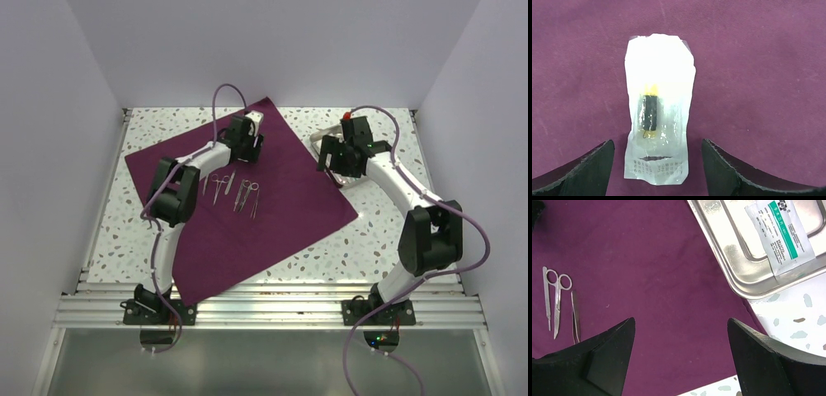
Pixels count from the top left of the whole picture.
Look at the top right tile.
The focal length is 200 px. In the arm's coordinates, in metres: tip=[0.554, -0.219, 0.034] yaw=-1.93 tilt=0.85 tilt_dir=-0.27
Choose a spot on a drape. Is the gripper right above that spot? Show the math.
Drape: pixel (767, 62)
Going straight down, the gripper lands at: (659, 141)
Error right in the image ≈ 0.082 m
Error up in the image ≈ 0.060 m
Image right, in the arm's axes = (cos(yaw), sin(yaw)) = (cos(-1.93), sin(-1.93)) = (-0.352, -0.936)
Image up, in the arm's axes = (-sin(yaw), cos(yaw)) = (0.936, -0.352)
Move = error right × image right + error up × image up = 0.082 × (-0.352, -0.936) + 0.060 × (0.936, -0.352) = (0.027, -0.098) m
New position = tip + move = (0.554, -0.219) + (0.027, -0.098) = (0.581, -0.317) m
Length of the move = √(0.027² + (-0.098)²) = 0.102 m
Lined up (within 0.02 m)? 0.102 ≥ 0.02, so no
